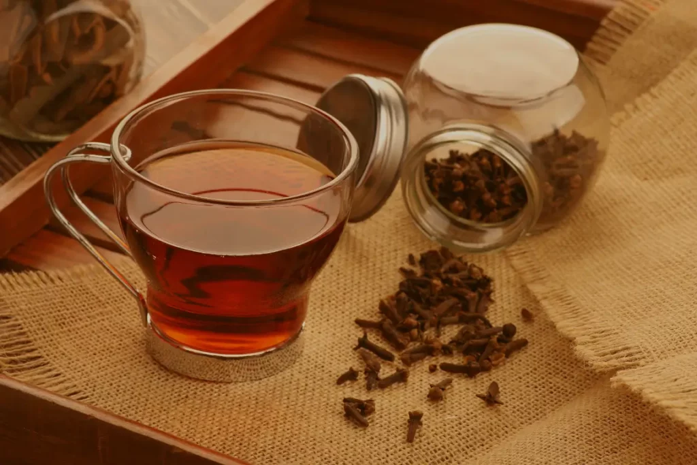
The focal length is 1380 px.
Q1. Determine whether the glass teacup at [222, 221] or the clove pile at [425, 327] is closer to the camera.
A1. The glass teacup

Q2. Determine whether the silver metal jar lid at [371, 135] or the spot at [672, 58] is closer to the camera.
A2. The silver metal jar lid at [371, 135]

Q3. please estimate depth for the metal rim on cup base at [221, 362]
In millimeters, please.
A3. 486 mm

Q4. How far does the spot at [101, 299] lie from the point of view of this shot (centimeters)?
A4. 51.8 cm

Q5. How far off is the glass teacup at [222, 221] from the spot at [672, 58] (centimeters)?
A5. 31.2 cm

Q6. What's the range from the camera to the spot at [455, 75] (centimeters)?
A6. 58.7 cm

